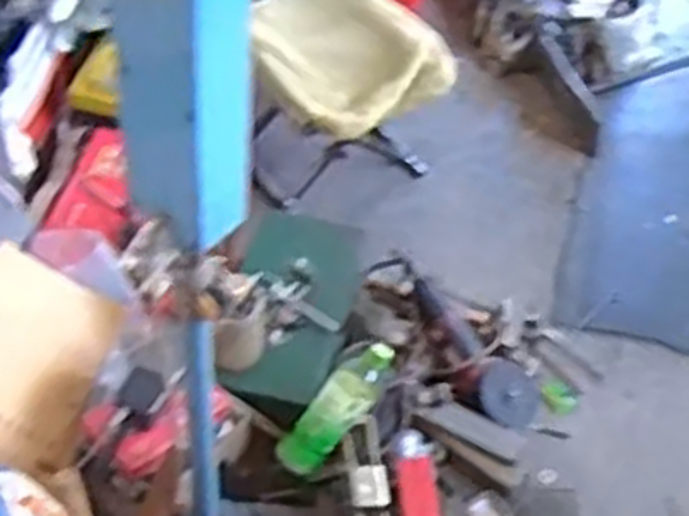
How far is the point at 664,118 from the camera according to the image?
72.91 inches

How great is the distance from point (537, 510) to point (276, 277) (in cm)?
44.5

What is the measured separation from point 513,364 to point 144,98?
0.832 metres

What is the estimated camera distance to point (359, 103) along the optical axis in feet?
5.242

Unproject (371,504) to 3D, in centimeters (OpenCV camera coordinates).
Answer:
(3.2, 28.3, 130.0)

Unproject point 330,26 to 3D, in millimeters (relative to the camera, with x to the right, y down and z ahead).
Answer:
(-19, -329, 1665)

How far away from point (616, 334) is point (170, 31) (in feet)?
3.392

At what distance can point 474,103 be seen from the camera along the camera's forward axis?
1859 mm

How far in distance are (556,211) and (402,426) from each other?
483 millimetres

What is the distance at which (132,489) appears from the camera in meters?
1.240

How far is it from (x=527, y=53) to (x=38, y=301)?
0.953 meters

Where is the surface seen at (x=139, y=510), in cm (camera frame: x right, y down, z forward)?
(-22.5, 27.7, 125.0)

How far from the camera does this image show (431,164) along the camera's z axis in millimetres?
1756

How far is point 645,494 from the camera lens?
1498 millimetres

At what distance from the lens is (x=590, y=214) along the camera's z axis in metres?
1.754

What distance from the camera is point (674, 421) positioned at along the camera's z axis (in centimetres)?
157.6

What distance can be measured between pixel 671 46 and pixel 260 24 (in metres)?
0.732

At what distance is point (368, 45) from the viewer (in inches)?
65.10
